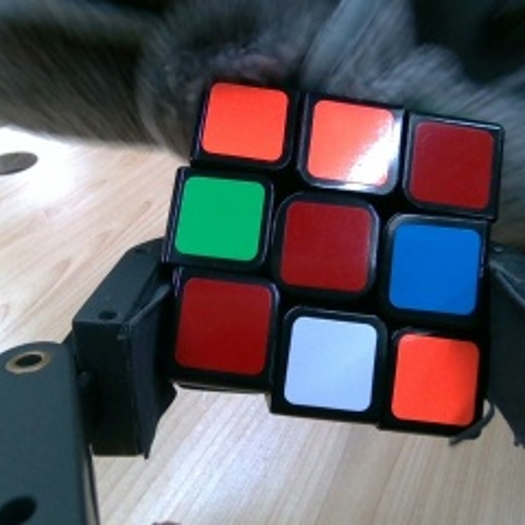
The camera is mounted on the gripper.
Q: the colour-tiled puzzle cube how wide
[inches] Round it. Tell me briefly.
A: The width across the colour-tiled puzzle cube works out to 2 in.
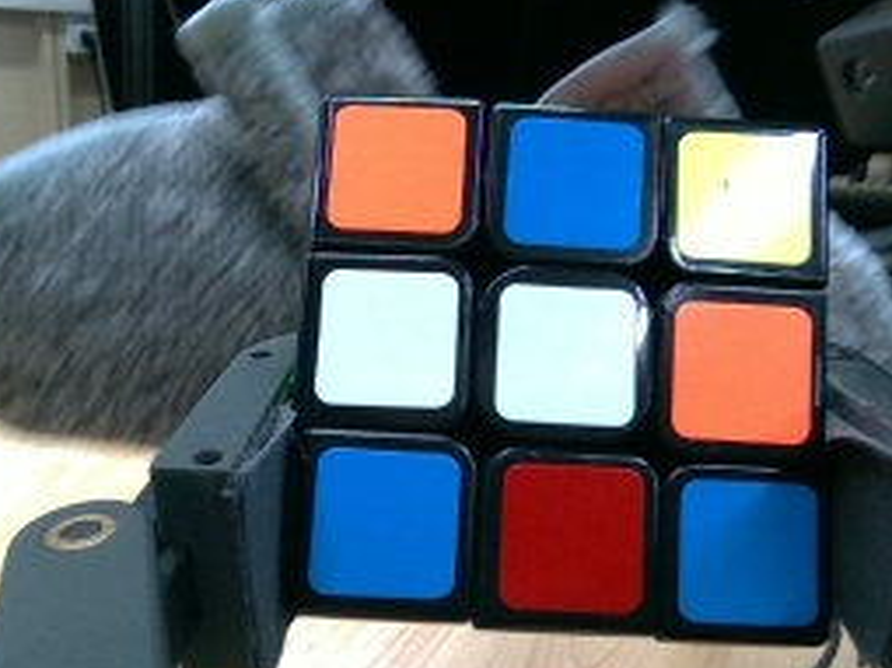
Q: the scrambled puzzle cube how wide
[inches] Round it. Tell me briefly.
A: The width across the scrambled puzzle cube works out to 2 in.
